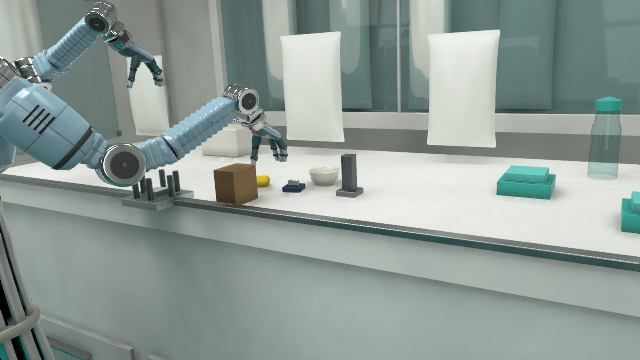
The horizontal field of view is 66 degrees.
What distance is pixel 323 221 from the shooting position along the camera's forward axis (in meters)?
1.031

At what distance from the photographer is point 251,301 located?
1232mm

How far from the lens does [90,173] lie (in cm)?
170.1

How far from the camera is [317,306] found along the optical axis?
1129 mm

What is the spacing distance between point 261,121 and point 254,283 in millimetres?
402

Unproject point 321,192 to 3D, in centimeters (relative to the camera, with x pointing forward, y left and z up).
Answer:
(130.9, -0.4, -3.3)

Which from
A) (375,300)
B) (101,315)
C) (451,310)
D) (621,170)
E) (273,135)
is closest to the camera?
(451,310)

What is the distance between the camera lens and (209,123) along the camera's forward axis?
113.9cm

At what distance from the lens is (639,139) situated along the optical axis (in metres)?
1.829

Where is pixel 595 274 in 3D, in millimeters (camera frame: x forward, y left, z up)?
(798, -446, -153)

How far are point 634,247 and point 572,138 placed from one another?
1.210 meters

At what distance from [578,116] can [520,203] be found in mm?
833

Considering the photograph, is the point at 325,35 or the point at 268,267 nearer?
the point at 268,267

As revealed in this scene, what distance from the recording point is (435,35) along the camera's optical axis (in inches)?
60.45

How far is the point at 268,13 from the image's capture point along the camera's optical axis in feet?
7.665

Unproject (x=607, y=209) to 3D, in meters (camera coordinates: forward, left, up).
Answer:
(1.060, -0.618, -0.063)

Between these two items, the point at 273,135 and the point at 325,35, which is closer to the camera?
the point at 273,135

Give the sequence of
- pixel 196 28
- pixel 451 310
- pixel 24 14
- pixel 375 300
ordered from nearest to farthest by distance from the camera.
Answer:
1. pixel 451 310
2. pixel 375 300
3. pixel 24 14
4. pixel 196 28

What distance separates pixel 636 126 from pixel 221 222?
143.5 cm

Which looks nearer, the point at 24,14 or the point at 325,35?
the point at 325,35

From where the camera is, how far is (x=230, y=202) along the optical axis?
121.2 cm

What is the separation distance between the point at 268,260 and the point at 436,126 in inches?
28.77

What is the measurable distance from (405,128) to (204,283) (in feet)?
3.779
